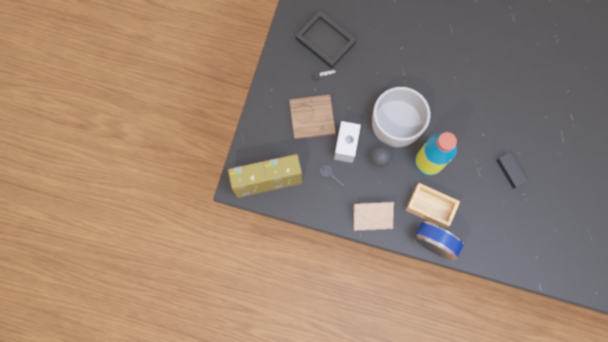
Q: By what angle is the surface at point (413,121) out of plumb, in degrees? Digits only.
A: 90
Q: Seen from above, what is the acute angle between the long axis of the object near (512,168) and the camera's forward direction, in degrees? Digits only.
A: 25
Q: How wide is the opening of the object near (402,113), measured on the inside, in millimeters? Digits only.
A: 98
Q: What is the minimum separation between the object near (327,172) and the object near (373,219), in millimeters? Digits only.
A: 44
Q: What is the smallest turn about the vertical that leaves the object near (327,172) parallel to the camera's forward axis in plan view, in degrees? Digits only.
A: 47
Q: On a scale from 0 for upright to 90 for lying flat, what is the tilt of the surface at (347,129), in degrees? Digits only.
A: 90
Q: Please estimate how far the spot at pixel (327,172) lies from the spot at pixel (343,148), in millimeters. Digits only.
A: 65
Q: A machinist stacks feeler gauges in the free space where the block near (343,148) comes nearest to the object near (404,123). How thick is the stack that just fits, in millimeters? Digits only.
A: 28
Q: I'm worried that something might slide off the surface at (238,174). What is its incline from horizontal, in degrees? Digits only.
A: 0
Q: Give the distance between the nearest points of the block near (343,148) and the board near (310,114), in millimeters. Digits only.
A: 8
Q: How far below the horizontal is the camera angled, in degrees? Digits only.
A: 77
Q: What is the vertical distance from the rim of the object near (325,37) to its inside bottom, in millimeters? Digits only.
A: 11
